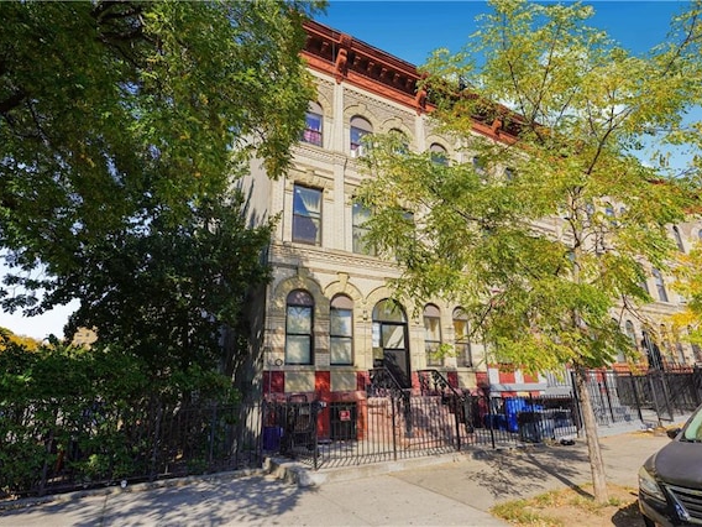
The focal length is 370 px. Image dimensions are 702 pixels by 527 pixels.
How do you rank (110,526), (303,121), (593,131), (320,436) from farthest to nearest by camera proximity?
(320,436), (303,121), (593,131), (110,526)

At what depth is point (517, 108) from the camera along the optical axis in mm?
7641

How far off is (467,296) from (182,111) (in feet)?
17.7

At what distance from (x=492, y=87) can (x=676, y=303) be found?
1015 inches

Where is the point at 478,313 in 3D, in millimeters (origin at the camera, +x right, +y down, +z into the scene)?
(2270, 889, 6579)

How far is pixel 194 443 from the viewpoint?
8.67 metres

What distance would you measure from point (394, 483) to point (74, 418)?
6370 mm

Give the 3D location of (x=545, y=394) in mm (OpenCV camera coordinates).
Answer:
(8678, 5815, 16531)

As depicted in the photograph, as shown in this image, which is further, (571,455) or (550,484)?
(571,455)

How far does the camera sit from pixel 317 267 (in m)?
13.3

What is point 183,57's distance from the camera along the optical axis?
6.08 m

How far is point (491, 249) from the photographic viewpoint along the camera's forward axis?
574cm

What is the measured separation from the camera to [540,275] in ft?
19.3

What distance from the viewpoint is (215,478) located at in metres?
7.82

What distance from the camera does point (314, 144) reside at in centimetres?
1468

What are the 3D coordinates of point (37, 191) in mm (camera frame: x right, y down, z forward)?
(-7009, -1617, 8248)

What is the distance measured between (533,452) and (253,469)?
23.7ft

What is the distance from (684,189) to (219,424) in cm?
1051

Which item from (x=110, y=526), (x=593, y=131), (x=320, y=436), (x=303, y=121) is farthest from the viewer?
(x=320, y=436)

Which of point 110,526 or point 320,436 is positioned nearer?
point 110,526

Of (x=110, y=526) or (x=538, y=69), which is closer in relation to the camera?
(x=110, y=526)

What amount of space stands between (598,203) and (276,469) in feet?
27.2

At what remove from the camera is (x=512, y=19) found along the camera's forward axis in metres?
6.68
